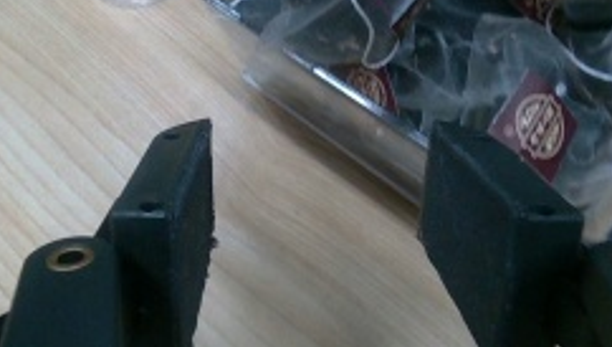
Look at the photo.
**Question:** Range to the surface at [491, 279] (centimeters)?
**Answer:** The depth is 8.0 cm.

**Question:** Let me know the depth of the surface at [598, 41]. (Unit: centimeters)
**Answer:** 13.4 cm or so.

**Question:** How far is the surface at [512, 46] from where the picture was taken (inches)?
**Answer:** Maybe 5.5 in.

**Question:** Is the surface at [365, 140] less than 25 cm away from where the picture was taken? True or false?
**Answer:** True.

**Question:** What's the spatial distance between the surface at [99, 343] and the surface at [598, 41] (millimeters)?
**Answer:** Best guess: 130 mm.

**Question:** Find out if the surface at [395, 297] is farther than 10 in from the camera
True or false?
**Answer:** False.

